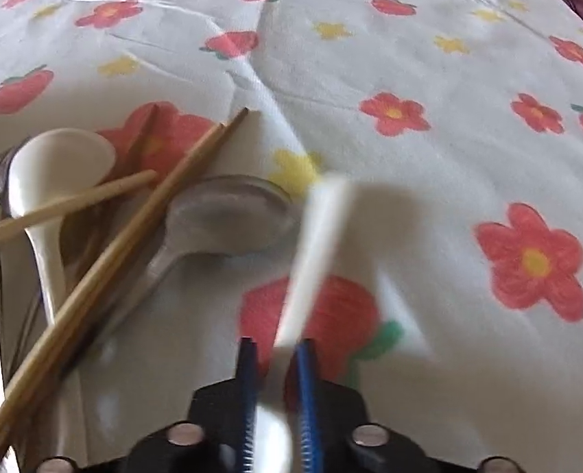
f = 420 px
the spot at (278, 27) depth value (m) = 0.254
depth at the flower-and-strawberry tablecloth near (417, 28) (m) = 0.262
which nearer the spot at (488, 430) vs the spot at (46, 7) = spot at (488, 430)
